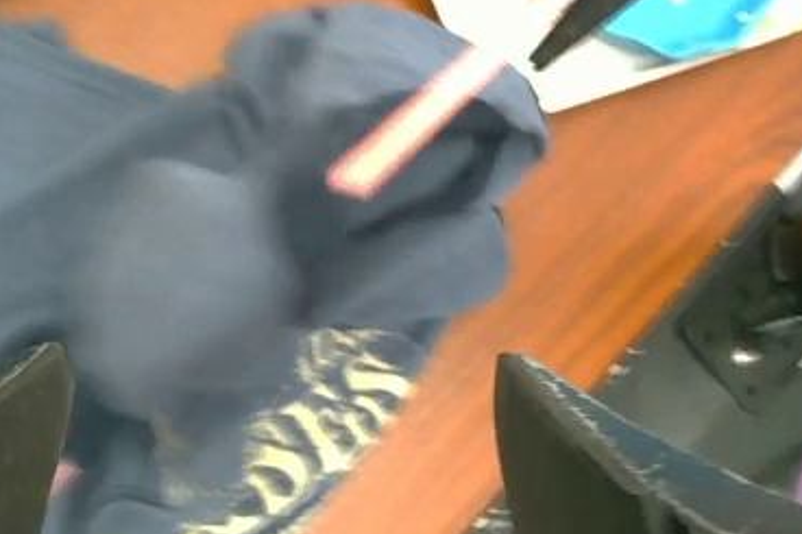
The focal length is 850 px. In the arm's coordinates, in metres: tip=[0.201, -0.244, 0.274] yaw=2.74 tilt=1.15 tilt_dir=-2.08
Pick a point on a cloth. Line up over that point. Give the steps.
Cloth: at (247, 317)
Where the gripper would land: (174, 434)
Offset right in the picture ~ 0.028 m
Offset up in the picture ~ 0.048 m
Picture right, in the arm's axes = (cos(yaw), sin(yaw)) = (cos(2.74), sin(2.74)) = (-0.920, 0.391)
Picture up, in the arm's axes = (-sin(yaw), cos(yaw)) = (-0.391, -0.920)
Move = offset right * picture right + offset up * picture up = 0.028 * (-0.920, 0.391) + 0.048 * (-0.391, -0.920) = (-0.045, -0.033) m
Target = tip + move = (0.201, -0.244) + (-0.045, -0.033) = (0.156, -0.277) m
Distance to move = sqrt((-0.045)**2 + (-0.033)**2) = 0.056 m
Lined up already (within 0.02 m)? 0.056 >= 0.02, so no
